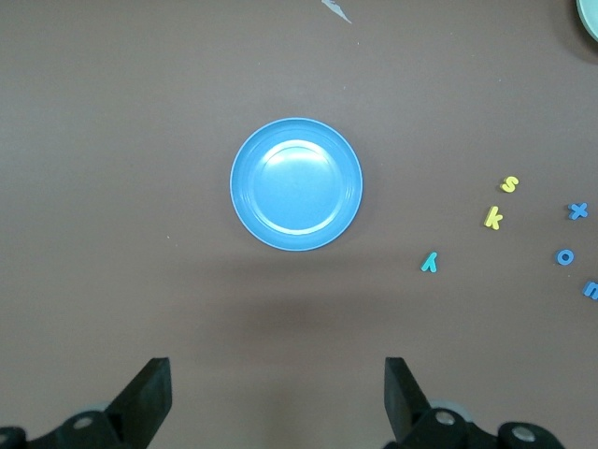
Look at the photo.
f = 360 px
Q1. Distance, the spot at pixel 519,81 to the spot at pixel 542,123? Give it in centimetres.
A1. They're about 7.3 centimetres apart.

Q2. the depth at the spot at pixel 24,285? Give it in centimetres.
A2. It's about 59.5 centimetres away.

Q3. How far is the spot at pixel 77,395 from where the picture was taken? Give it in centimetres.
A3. The spot at pixel 77,395 sits about 62.2 centimetres away.

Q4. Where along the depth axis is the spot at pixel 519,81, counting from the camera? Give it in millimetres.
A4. Depth: 534 millimetres.

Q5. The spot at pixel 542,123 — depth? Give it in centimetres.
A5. It's about 54.3 centimetres away.

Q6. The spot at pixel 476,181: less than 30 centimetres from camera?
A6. no

